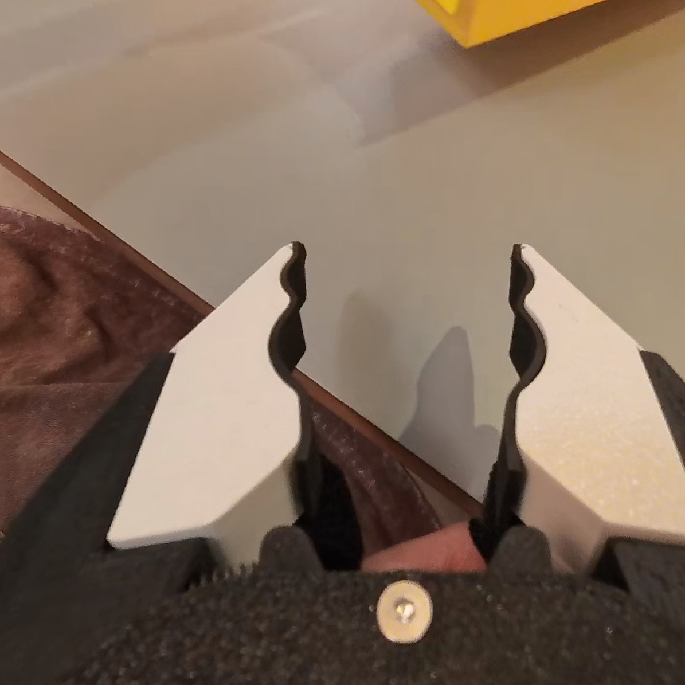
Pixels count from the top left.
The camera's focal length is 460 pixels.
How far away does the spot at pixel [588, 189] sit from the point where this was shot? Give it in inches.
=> It's roughly 7.8 in from the lens.
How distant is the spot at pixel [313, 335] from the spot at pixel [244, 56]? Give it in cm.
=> Straight line: 18.3 cm.
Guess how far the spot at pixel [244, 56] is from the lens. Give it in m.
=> It's roughly 0.259 m from the lens.
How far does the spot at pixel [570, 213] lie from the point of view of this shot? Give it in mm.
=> Roughly 193 mm from the viewpoint.
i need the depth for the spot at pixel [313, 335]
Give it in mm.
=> I'd estimate 183 mm.
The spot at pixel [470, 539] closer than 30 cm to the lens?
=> yep
